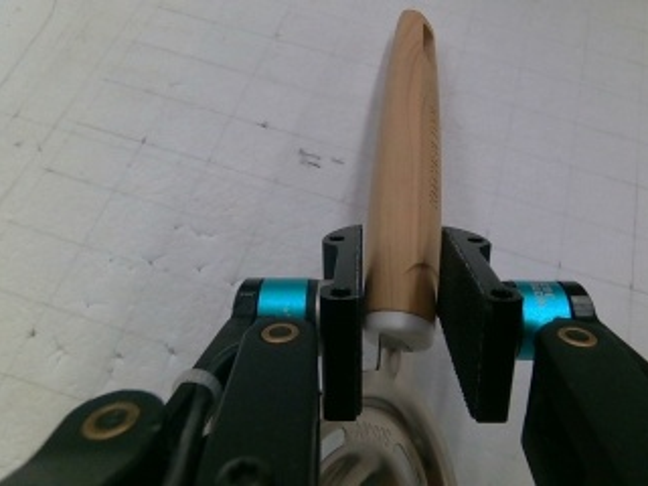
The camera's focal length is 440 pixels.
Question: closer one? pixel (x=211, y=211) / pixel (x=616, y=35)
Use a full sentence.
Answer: In the comparison between pixel (x=211, y=211) and pixel (x=616, y=35), the closer to the camera is pixel (x=211, y=211).

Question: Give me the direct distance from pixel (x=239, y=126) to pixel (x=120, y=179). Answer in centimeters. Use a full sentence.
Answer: The direct distance between pixel (x=239, y=126) and pixel (x=120, y=179) works out to 4.2 centimeters.

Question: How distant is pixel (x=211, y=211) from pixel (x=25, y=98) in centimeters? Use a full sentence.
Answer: Pixel (x=25, y=98) and pixel (x=211, y=211) are 8.0 centimeters apart.

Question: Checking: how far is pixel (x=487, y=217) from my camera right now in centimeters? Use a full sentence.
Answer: Pixel (x=487, y=217) appears at a camera distance of 14.0 centimeters.

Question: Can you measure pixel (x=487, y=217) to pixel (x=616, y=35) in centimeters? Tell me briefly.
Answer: Straight-line distance, pixel (x=487, y=217) to pixel (x=616, y=35): 10.7 centimeters.

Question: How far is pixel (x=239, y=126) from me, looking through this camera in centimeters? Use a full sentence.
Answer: Measured from the camera, pixel (x=239, y=126) is 15.4 centimeters away.

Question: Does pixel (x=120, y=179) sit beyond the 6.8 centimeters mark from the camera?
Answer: Yes.

